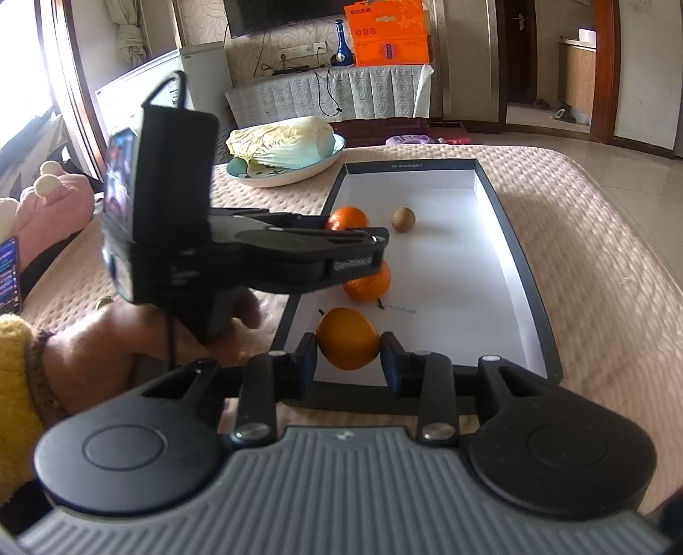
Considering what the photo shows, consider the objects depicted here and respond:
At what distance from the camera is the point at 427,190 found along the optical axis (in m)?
0.387

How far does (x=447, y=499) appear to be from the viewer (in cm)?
3.8

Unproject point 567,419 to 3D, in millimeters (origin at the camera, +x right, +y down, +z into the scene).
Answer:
(48, 34, 50)

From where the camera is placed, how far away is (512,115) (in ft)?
6.953

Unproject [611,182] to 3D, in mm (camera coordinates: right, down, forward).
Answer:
(1548, -467, 1314)

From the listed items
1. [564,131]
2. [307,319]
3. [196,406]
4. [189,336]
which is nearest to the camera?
[196,406]

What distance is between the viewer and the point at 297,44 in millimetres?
1748

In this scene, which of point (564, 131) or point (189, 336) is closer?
point (189, 336)

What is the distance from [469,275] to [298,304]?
0.150 metres

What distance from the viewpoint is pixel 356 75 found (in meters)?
1.490

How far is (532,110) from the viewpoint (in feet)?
7.625

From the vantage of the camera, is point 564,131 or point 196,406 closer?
point 196,406

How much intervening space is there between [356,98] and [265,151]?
1337mm

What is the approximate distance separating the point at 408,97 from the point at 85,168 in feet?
7.631

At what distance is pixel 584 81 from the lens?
1863mm

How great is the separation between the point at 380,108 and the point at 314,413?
170.7cm

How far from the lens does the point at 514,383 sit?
74mm

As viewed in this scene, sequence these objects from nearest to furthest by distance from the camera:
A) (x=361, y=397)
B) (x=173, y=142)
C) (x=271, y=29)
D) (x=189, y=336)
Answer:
(x=173, y=142) < (x=189, y=336) < (x=361, y=397) < (x=271, y=29)

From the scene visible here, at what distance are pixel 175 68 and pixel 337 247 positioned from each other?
1.877 meters

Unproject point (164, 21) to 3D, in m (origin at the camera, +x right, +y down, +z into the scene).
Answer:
(-1.402, -1.861, 1.605)

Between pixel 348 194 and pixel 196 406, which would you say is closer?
pixel 196 406

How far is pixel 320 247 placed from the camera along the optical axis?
0.484ft

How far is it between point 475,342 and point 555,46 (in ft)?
11.667
